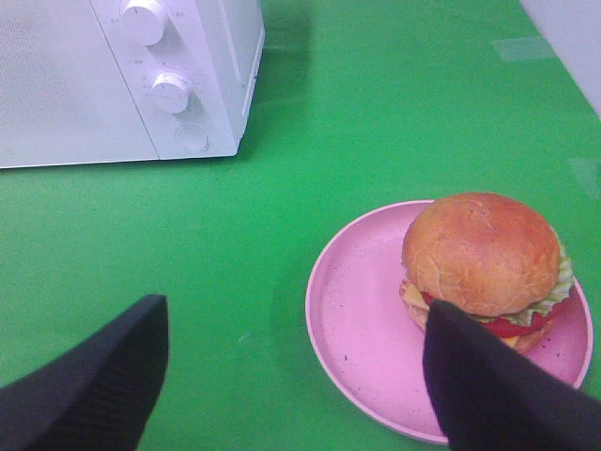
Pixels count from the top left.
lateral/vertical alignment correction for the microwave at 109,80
17.9cm left, 2.4cm up.
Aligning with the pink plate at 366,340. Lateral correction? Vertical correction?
5.6cm right, 15.8cm down.
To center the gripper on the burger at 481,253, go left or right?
Right.
